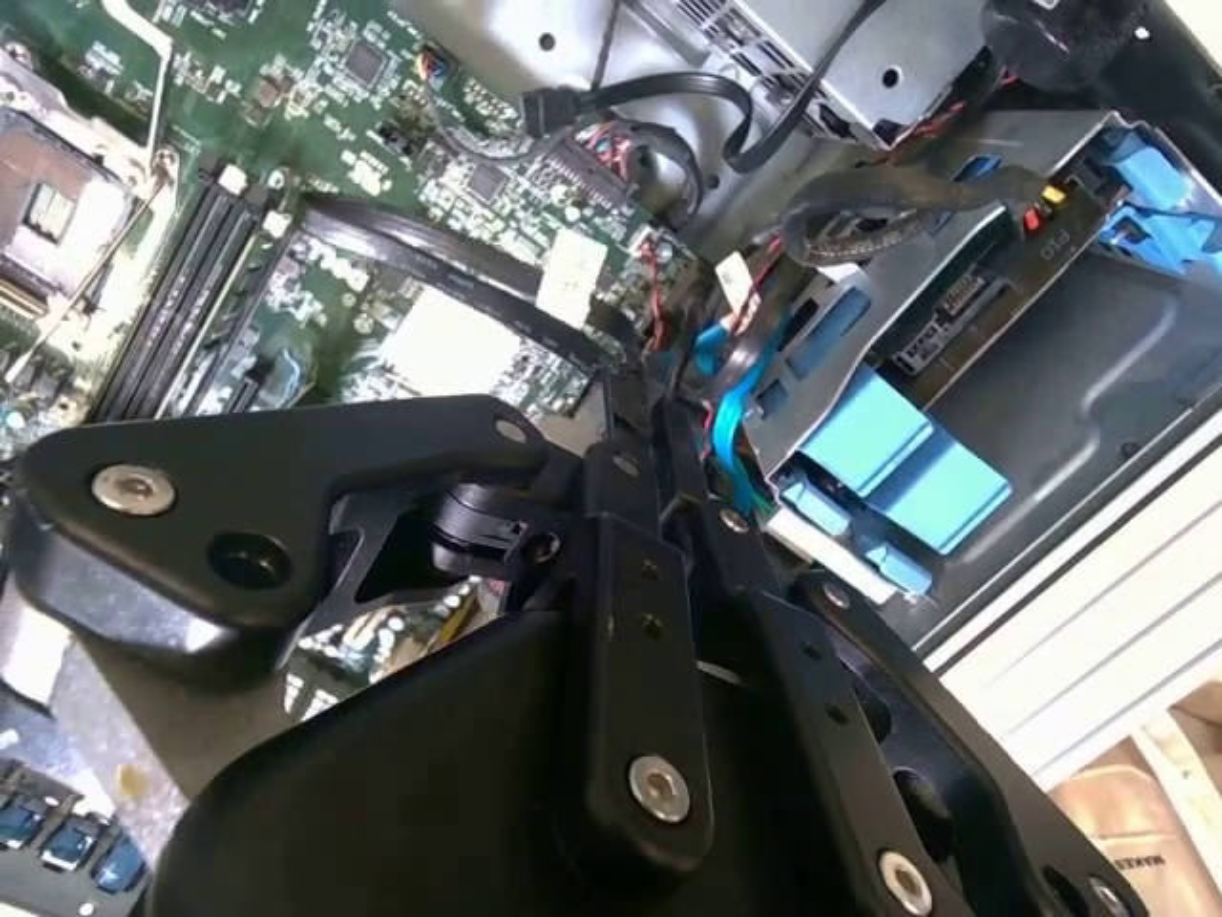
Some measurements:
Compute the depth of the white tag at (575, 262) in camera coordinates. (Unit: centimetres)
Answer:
From the lens, the white tag at (575, 262) is about 18.7 cm away.
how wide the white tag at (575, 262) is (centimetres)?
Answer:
The breadth of the white tag at (575, 262) is about 1.3 cm.
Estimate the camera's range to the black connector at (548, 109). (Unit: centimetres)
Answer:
In this image, the depth of the black connector at (548, 109) is roughly 25.7 cm.
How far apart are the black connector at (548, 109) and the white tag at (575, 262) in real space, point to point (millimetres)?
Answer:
The actual distance between the black connector at (548, 109) and the white tag at (575, 262) is close to 101 mm.
